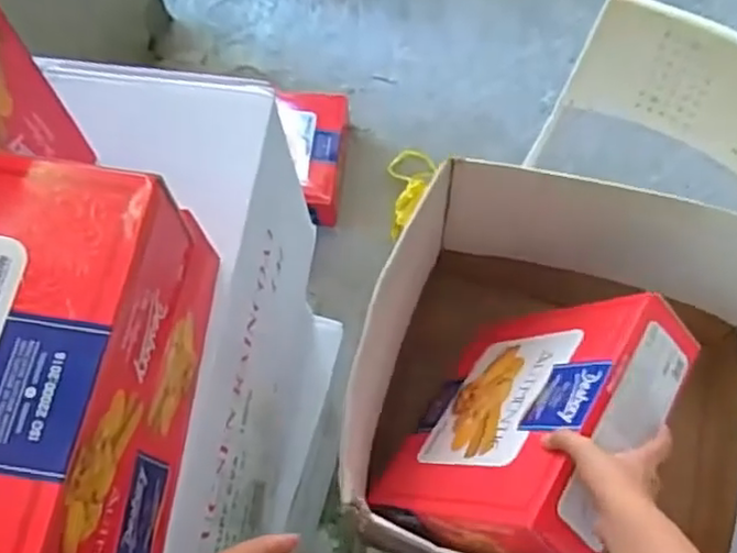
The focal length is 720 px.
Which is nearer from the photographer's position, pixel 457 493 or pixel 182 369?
pixel 182 369

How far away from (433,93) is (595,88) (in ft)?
3.280

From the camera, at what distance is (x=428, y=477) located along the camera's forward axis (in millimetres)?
723

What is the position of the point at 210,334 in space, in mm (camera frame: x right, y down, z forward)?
(-123, 48, 576)

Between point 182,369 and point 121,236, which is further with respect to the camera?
point 182,369

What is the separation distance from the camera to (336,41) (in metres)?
1.757

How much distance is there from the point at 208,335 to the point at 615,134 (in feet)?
3.941

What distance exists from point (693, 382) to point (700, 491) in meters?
0.145

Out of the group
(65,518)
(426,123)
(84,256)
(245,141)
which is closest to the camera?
(65,518)

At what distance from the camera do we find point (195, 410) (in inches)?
21.69

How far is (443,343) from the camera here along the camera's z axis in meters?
0.959

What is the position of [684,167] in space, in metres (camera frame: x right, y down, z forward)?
(0.657, -0.222, 1.459)

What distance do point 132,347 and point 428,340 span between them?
0.582 m

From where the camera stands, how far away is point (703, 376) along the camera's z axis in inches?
35.80

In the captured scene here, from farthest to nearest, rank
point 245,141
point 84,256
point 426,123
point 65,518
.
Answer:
1. point 426,123
2. point 245,141
3. point 84,256
4. point 65,518

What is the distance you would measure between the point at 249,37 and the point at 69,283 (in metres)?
1.490

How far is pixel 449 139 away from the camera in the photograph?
1.722m

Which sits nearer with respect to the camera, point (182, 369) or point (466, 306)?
point (182, 369)

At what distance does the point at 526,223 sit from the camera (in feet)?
2.955

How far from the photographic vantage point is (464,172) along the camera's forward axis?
2.963 ft

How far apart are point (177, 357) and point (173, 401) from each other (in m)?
0.032

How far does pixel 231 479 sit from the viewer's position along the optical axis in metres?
0.626

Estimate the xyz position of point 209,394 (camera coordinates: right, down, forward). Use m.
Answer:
(-0.124, 0.094, 0.571)
